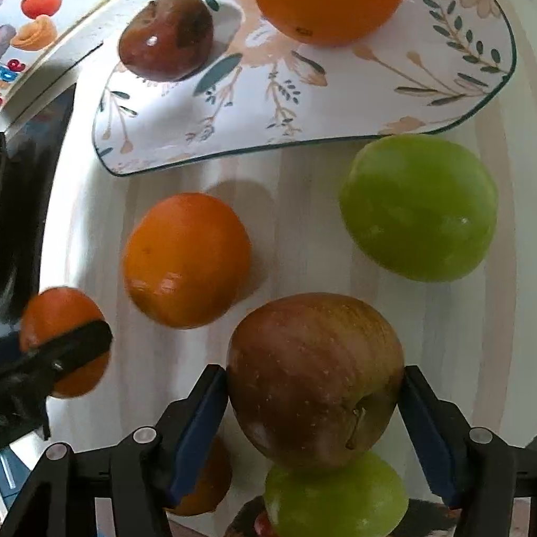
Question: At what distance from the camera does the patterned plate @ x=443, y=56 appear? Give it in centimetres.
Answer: 13.1 centimetres

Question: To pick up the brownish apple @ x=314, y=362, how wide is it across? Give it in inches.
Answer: 2.2 inches

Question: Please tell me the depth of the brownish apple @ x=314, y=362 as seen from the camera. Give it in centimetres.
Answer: 8.7 centimetres

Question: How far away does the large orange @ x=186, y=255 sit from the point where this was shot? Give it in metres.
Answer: 0.124 metres

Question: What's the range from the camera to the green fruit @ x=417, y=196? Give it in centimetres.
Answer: 9.8 centimetres

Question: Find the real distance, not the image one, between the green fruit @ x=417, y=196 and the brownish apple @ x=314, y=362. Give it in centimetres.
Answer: 6.1 centimetres

